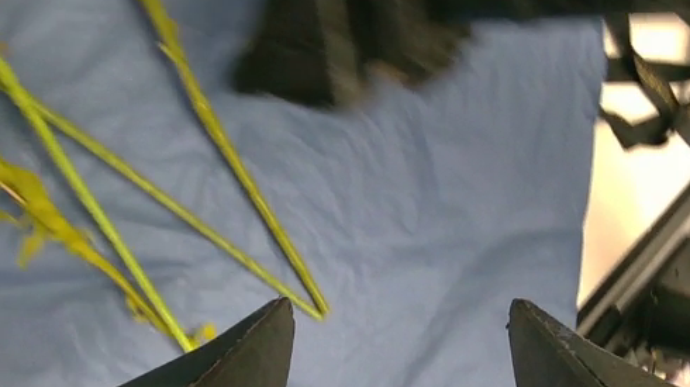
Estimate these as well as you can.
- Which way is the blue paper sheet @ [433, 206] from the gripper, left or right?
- right
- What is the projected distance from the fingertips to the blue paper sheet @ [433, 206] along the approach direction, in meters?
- 0.175 m
